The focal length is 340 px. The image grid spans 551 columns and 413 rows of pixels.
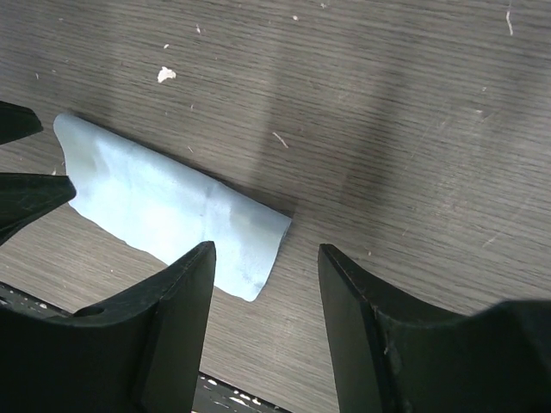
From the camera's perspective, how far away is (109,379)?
5.8cm

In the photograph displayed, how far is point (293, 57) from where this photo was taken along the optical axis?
0.14 metres

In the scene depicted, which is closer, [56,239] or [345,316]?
[345,316]

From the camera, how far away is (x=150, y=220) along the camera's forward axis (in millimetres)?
198

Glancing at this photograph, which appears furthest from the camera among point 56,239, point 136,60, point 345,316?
point 56,239

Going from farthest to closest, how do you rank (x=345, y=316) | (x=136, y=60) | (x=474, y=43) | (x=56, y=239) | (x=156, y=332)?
(x=56, y=239) > (x=136, y=60) > (x=474, y=43) > (x=345, y=316) > (x=156, y=332)

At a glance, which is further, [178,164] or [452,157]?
[178,164]

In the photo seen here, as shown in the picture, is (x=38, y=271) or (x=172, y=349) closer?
(x=172, y=349)

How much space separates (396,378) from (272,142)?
12.0cm

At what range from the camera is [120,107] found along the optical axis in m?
0.18

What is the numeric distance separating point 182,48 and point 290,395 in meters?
0.21

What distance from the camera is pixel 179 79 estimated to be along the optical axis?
0.16m

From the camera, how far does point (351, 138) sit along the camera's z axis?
14.9 cm

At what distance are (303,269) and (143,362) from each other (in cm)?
12.2

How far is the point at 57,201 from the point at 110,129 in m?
0.05

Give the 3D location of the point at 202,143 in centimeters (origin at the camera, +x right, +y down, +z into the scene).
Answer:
(-3.5, -3.4, 17.2)

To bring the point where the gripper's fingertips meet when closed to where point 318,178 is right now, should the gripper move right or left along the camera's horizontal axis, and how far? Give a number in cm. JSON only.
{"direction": "right", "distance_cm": 2.5}

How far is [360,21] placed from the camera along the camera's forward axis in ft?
0.43

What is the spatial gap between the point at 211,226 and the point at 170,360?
102 mm

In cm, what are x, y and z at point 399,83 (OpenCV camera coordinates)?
(5.2, -5.1, 13.5)

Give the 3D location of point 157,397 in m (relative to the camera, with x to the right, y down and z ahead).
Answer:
(-0.026, 0.043, 0.077)

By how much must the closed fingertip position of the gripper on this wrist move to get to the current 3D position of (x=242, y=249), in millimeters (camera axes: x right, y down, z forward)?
(-13, 4, 35)

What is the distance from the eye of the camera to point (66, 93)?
7.30 inches

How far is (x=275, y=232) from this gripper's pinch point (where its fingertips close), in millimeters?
27

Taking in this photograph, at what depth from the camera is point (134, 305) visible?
0.08 meters

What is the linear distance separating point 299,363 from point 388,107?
0.16 metres

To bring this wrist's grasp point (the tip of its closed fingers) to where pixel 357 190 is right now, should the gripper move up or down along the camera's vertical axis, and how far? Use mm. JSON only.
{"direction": "up", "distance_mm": 27}
